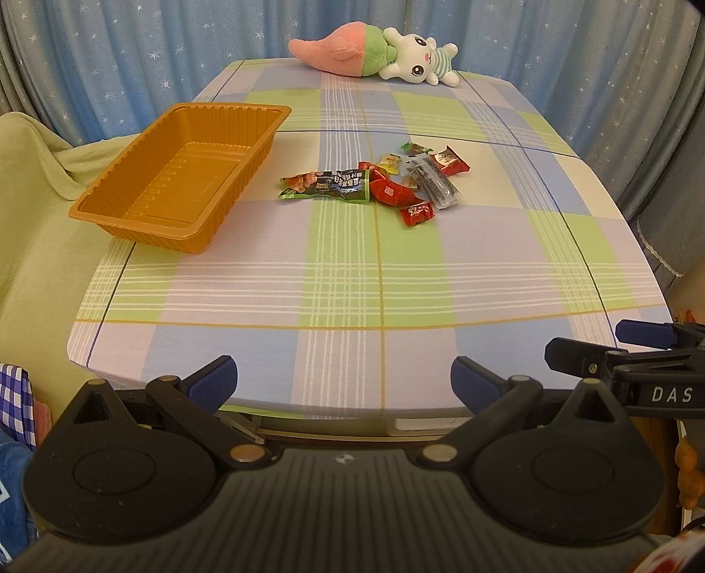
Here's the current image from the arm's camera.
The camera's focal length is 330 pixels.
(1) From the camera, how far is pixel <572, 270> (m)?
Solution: 0.35
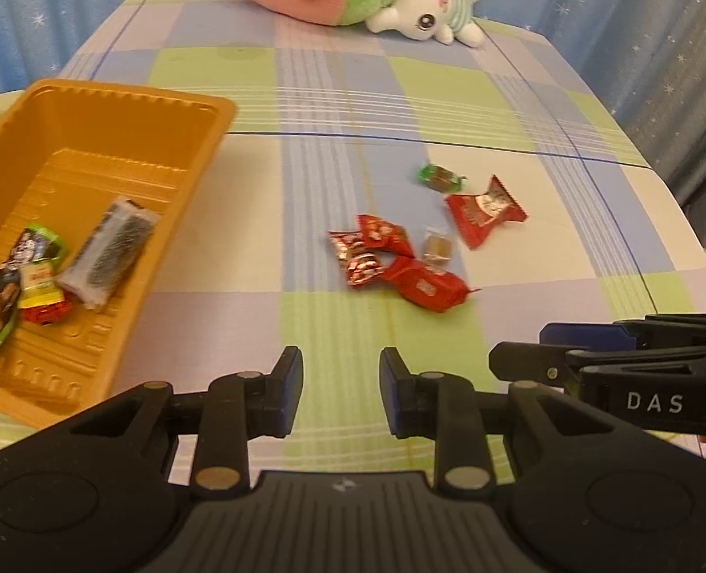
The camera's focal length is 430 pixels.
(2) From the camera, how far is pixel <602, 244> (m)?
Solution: 0.39
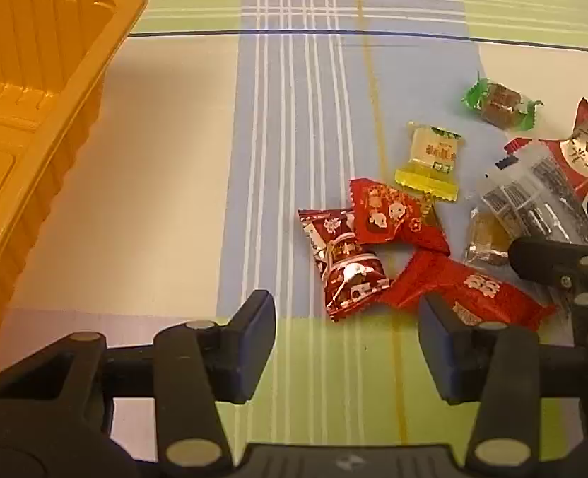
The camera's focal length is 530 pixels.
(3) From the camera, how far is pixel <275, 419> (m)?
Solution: 0.20
